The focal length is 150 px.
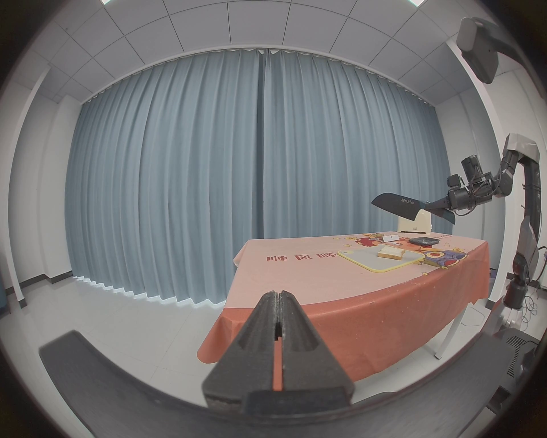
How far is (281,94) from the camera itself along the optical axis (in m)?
1.206

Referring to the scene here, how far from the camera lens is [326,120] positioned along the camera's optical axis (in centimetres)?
126.3

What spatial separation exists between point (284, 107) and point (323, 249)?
4.415 feet

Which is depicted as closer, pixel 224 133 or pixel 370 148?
pixel 224 133

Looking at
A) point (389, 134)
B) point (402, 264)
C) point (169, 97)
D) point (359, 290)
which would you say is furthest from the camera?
point (389, 134)

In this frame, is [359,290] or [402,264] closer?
[359,290]

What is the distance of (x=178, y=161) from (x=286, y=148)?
990 mm

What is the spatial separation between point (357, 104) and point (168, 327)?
288.4 cm

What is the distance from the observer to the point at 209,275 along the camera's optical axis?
1.267 metres

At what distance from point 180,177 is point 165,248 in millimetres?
684

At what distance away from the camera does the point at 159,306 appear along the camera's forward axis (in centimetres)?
111.9

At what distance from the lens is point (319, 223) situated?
132.9 cm

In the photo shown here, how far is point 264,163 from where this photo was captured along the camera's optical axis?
47.28 inches

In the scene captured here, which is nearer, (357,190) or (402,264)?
(402,264)

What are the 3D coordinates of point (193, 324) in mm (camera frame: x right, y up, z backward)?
(-676, -900, -995)

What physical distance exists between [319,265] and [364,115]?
1.830 meters

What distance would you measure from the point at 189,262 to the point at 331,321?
1.384 metres

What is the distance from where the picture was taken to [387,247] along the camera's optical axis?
0.451m

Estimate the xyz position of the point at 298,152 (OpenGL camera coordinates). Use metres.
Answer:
(0.233, 0.617, -1.300)

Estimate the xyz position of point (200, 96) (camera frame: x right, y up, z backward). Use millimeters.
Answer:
(-720, 1206, -1118)

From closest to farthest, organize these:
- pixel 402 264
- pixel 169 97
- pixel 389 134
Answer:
pixel 402 264 → pixel 169 97 → pixel 389 134

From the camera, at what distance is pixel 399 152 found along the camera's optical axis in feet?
4.466

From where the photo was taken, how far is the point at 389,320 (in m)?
0.196
